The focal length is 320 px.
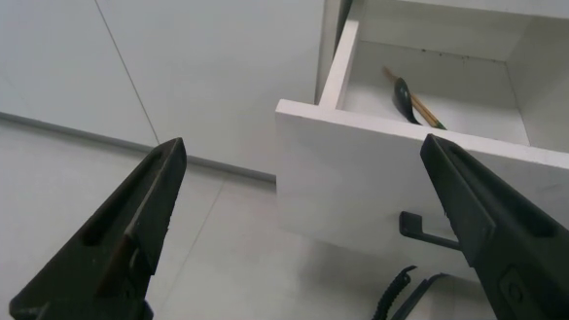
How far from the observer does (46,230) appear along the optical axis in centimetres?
75.9

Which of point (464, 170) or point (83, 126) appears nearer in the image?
point (464, 170)

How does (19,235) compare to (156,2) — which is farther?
(19,235)

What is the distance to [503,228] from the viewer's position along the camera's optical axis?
83mm

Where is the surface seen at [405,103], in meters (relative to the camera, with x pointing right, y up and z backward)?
(0.194, 0.090, -0.509)

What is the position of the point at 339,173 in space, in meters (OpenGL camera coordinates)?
(0.049, -0.012, -0.280)

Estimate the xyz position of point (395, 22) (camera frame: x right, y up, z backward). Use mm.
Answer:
(216, 267, -617)

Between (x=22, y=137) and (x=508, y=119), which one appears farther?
(x=22, y=137)

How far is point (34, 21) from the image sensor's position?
572 millimetres

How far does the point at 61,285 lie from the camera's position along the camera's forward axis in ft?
0.223

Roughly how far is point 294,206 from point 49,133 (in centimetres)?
96.3

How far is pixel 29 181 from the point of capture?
0.845 m

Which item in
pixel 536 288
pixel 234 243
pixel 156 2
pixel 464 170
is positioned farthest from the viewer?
pixel 234 243

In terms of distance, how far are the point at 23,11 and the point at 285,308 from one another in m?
0.765

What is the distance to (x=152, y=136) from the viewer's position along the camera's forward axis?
762mm

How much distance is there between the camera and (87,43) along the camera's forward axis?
58.1cm

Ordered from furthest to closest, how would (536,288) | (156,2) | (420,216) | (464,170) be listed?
(156,2)
(420,216)
(464,170)
(536,288)

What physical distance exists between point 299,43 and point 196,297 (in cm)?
56.0

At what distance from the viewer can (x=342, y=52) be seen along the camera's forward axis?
38.2cm

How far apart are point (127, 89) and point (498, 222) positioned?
704 mm

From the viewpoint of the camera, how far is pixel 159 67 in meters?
0.584

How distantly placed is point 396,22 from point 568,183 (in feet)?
1.575

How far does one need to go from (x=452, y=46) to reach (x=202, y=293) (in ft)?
2.398
